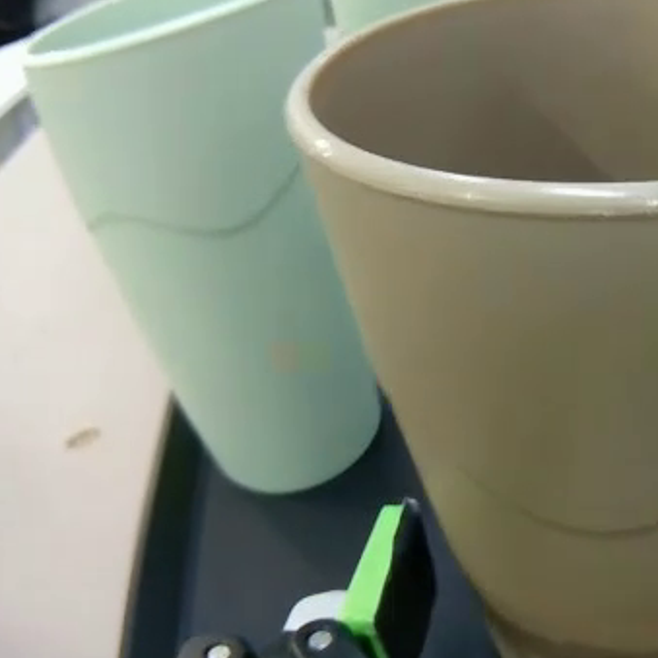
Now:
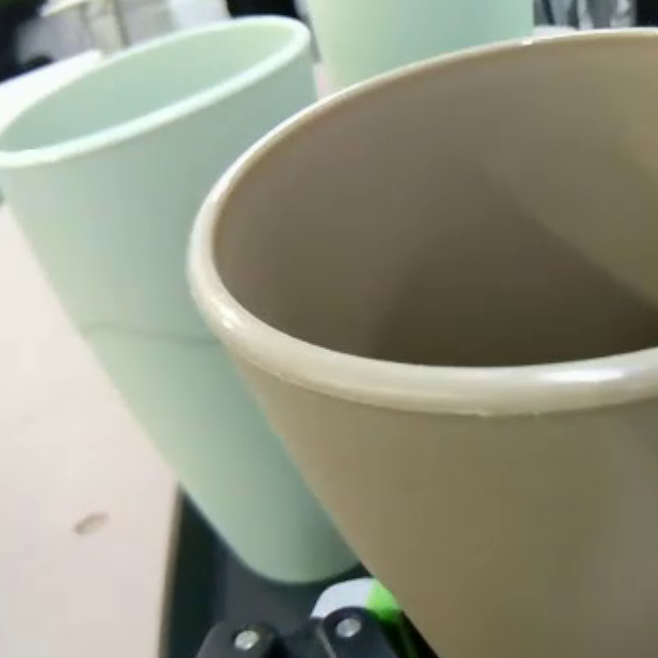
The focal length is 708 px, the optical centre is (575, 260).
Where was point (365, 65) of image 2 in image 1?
[372, 8]
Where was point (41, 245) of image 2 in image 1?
[67, 139]
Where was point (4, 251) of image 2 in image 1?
[18, 193]
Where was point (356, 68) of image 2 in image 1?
[363, 11]
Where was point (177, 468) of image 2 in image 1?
[172, 376]
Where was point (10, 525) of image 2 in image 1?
[10, 440]
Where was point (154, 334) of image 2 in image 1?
[162, 225]
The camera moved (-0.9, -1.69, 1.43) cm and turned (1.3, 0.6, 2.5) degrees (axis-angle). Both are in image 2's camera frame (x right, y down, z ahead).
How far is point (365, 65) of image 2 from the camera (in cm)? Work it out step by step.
Same point in image 1: (372, 8)
Lens distortion: too large to triangulate
Depth ≈ 22.6 cm
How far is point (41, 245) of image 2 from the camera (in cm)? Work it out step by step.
Same point in image 1: (67, 139)
Lens distortion: too large to triangulate
Depth ≈ 11.9 cm
